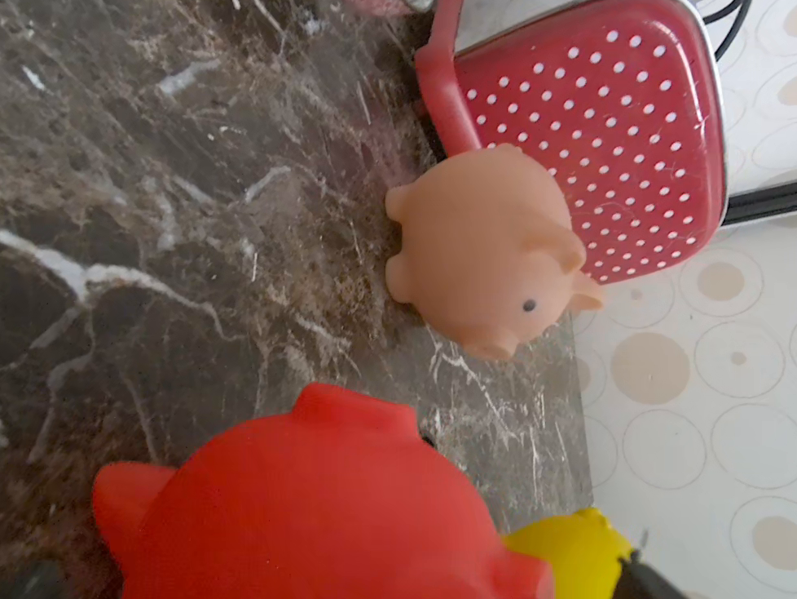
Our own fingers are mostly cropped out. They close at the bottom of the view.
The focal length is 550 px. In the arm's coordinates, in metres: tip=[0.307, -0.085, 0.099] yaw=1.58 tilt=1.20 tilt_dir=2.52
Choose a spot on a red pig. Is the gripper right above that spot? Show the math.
Red pig: at (308, 581)
Spot straight below the gripper: (240, 585)
Gap right in the picture ~ 0.007 m
Gap up in the picture ~ 0.001 m
Picture right, in the arm's axes = (cos(yaw), sin(yaw)) = (cos(1.58), sin(1.58)) = (-0.009, 1.000)
Picture up, in the arm's axes = (-sin(yaw), cos(yaw)) = (-1.000, -0.009)
Move = gap right * picture right + gap up * picture up = 0.007 * (-0.009, 1.000) + 0.001 * (-1.000, -0.009) = (-0.001, 0.007) m
Target = tip + move = (0.307, -0.085) + (-0.001, 0.007) = (0.306, -0.078) m
Distance to move = sqrt((-0.001)**2 + 0.007**2) = 0.007 m
Lined up (within 0.02 m)? 0.007 < 0.02, so yes
